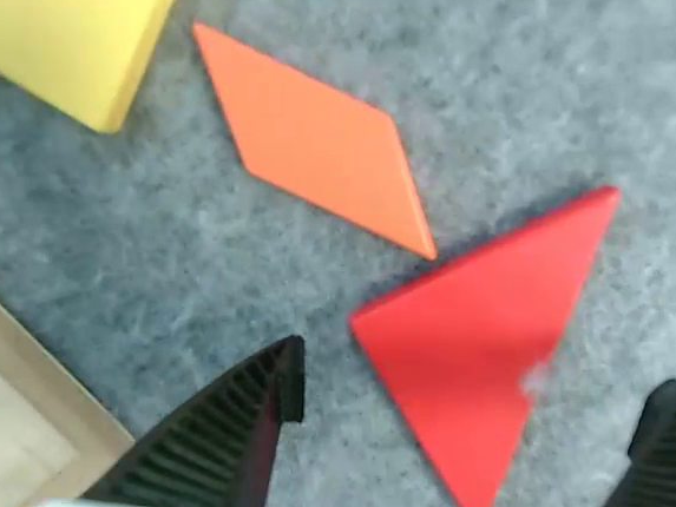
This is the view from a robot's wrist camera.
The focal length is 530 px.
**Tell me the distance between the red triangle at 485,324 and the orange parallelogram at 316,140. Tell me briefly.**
Just about 59 mm.

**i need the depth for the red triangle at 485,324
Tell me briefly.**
About 127 mm.

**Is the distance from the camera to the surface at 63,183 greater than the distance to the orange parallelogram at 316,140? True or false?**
true

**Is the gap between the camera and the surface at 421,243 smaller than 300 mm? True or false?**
true

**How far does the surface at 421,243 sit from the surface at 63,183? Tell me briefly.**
~95 mm

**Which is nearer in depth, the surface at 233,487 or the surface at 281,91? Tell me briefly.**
The surface at 233,487 is closest.

